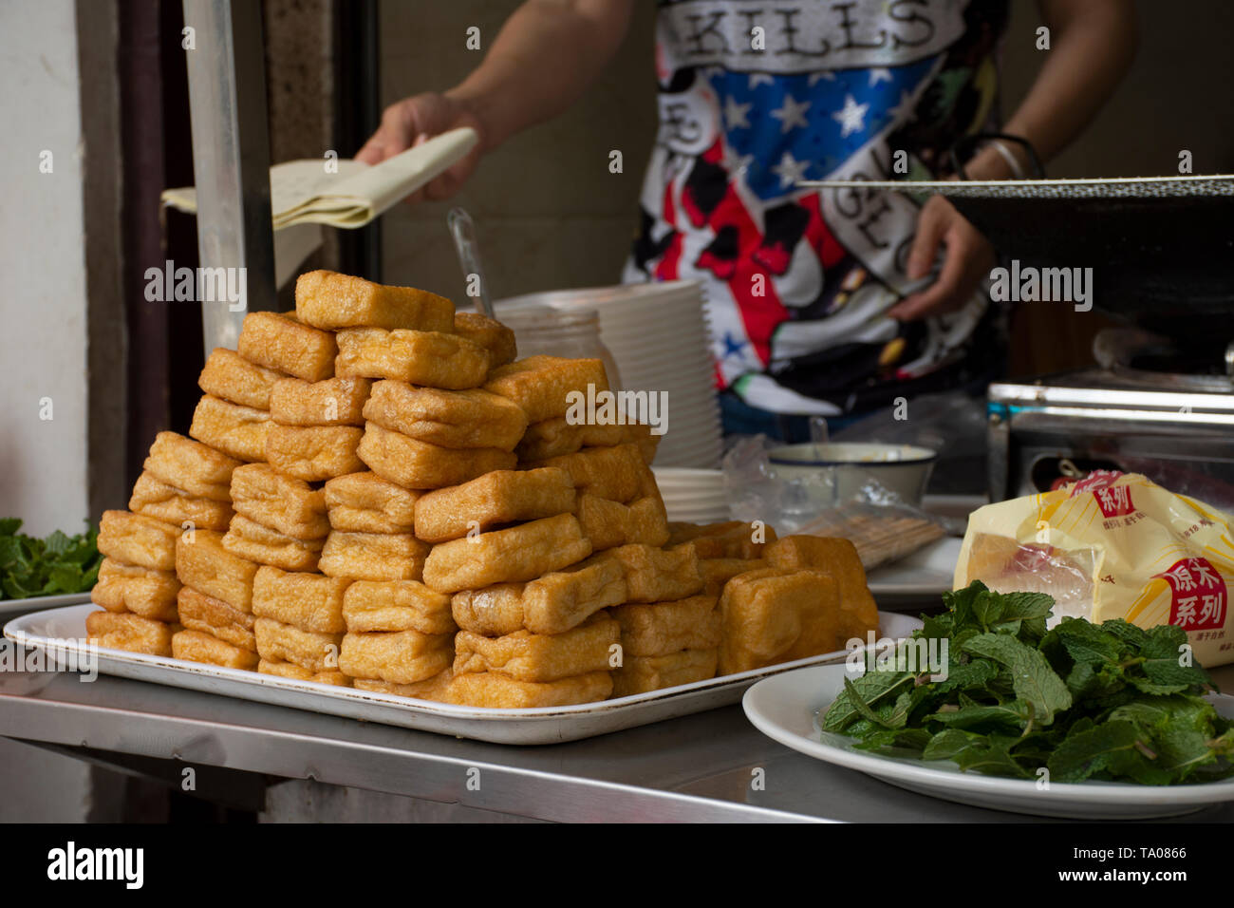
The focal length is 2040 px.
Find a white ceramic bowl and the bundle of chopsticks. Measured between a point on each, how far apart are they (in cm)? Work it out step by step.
White ceramic bowl: at (855, 468), depth ≈ 165.3 cm
Bundle of chopsticks: at (876, 531), depth ≈ 151.0 cm
Gap across the image ≈ 4.6 cm
Depth gap = 165.3 - 151.0 = 14.3 cm
Distance = sqrt(gap across the image^2 + depth gap^2) = sqrt(4.6^2 + 14.3^2) = 15.0 cm
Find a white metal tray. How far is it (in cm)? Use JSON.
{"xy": [411, 709], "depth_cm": 116.9}
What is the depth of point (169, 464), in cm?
129.2
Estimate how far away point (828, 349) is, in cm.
227.4
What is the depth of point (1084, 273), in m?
1.578
